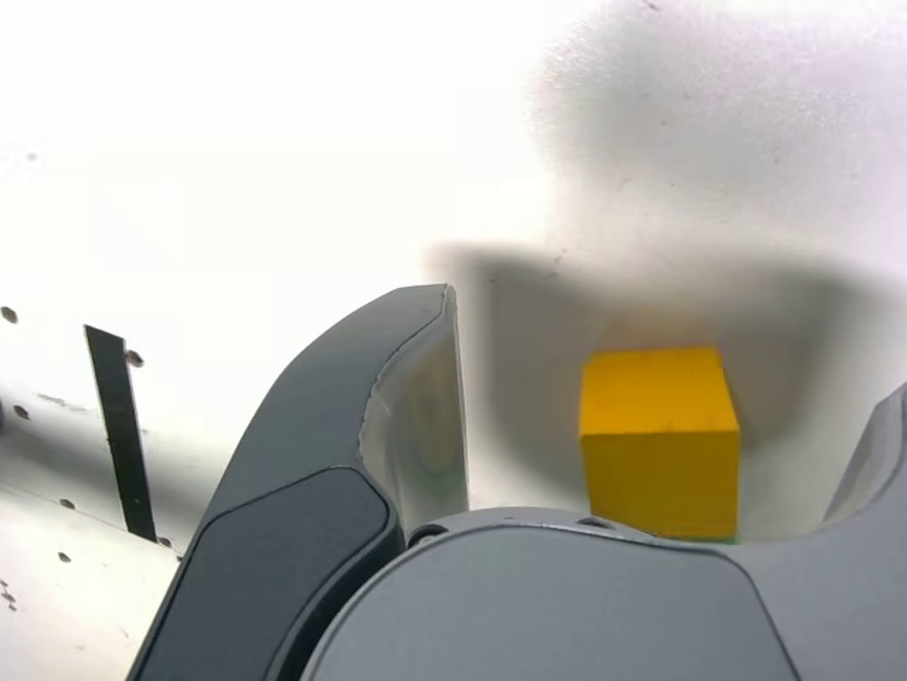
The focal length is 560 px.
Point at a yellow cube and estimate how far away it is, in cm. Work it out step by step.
Location: (662, 441)
Edges: (580, 444), (740, 444)
Size in the image = 740 − 580 = 160 px
Physical size ≈ 4.1 cm
Depth = focal length × physical size / size in the image = 560 × 4.1 / 160 = 14.3 cm
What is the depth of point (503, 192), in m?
0.162
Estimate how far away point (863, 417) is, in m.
0.169
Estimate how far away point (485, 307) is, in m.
0.184
